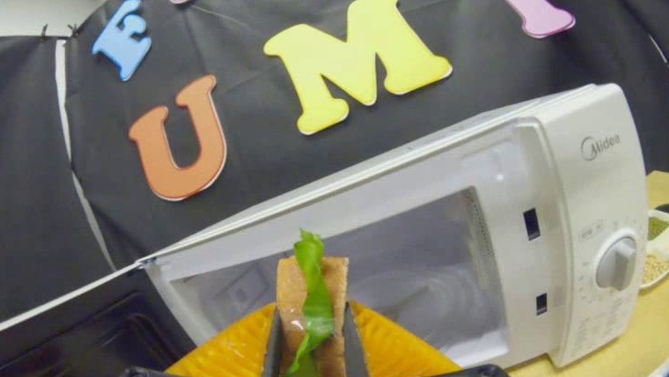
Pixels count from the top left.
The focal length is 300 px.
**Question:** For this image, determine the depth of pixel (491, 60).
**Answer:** 50.1 centimeters

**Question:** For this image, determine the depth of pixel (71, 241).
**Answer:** 67.3 centimeters

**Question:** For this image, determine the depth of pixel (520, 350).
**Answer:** 17.9 centimeters

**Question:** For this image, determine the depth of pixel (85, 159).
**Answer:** 73.0 centimeters

